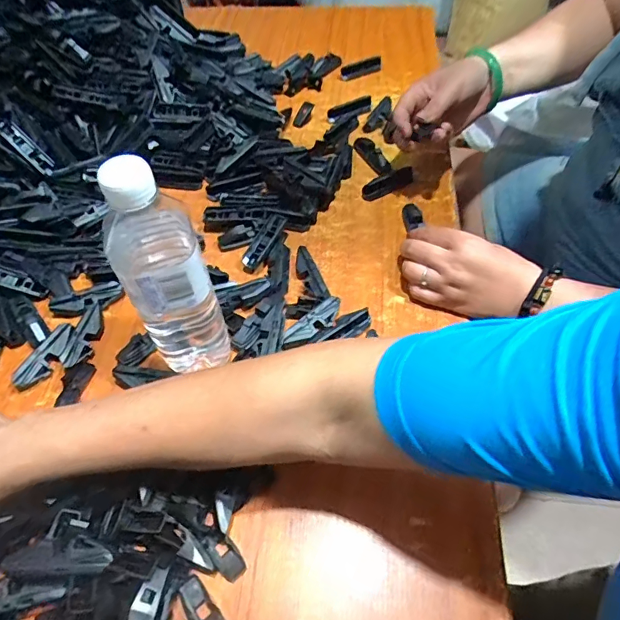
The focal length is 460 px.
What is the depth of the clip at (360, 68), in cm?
74.4
